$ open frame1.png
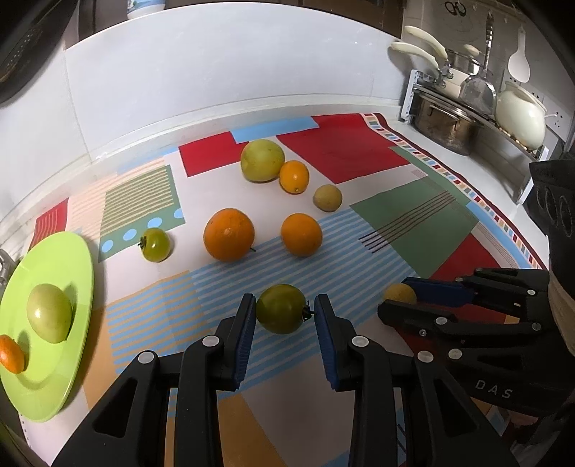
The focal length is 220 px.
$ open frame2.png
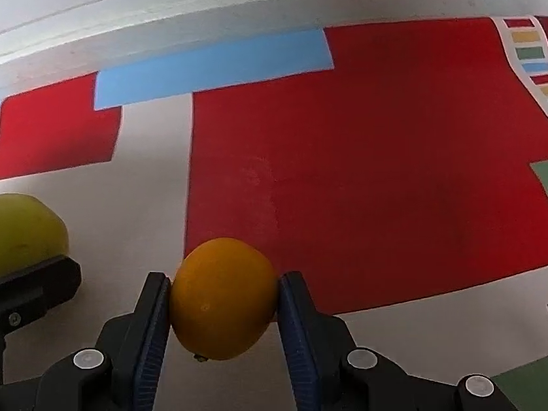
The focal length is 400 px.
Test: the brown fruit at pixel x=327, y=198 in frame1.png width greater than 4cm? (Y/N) N.
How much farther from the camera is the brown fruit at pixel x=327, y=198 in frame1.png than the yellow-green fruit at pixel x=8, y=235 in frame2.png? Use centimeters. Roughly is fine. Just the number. 6
